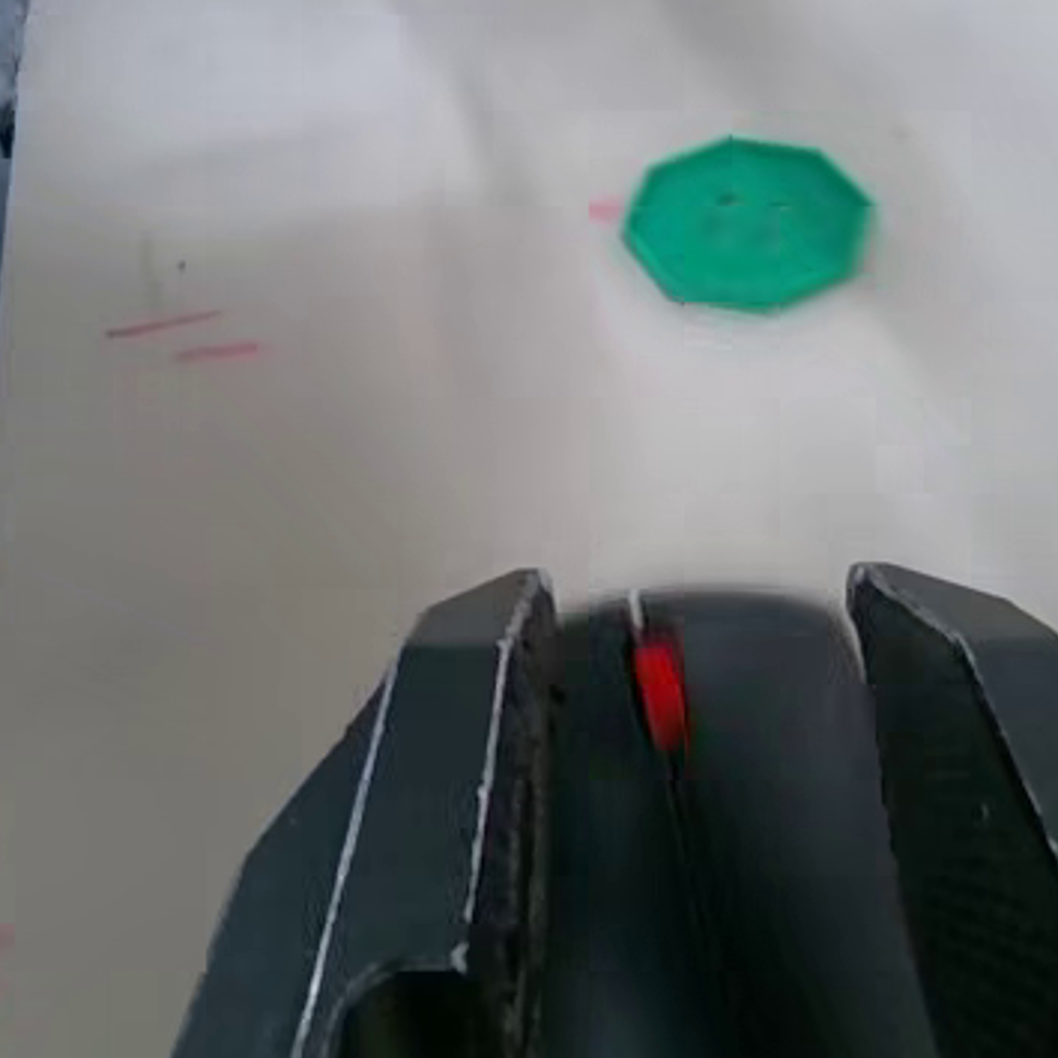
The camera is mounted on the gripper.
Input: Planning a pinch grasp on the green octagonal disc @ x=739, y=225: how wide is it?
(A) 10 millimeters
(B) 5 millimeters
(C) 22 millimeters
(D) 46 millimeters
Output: (D)
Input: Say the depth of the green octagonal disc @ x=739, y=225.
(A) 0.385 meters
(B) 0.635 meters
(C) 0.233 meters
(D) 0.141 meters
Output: (C)
